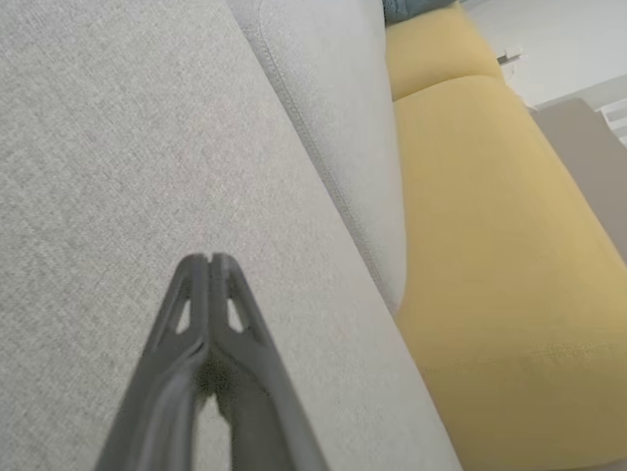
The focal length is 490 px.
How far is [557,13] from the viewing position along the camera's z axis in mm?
2478

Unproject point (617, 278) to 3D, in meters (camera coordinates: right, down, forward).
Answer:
(0.464, 0.067, 0.866)

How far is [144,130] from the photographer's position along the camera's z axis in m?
0.209

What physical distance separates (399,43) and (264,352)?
2199 millimetres

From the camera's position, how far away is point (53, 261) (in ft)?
0.480

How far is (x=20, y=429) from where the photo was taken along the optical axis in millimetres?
125

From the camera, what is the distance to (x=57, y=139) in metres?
0.160

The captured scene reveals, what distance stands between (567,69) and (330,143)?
1.725m

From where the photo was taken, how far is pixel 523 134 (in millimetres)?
1289

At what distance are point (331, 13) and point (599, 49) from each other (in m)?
1.602

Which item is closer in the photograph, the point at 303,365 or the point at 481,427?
the point at 303,365

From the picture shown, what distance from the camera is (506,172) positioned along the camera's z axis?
3.769 ft

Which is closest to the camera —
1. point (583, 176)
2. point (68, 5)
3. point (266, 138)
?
point (68, 5)

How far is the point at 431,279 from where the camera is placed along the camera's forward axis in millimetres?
955

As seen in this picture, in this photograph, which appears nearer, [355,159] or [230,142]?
[230,142]

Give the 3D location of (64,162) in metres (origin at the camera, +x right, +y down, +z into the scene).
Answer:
(-0.087, -0.026, 0.160)

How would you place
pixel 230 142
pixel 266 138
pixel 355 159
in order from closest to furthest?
pixel 230 142 < pixel 266 138 < pixel 355 159

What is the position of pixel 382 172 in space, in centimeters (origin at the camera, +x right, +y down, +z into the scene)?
(10.7, -10.2, 82.9)

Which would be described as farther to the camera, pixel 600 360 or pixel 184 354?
pixel 600 360

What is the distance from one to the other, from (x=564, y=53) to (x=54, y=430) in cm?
239.0

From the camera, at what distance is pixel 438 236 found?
104.9cm

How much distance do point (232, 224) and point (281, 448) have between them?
200 mm

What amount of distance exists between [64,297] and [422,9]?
8.016ft
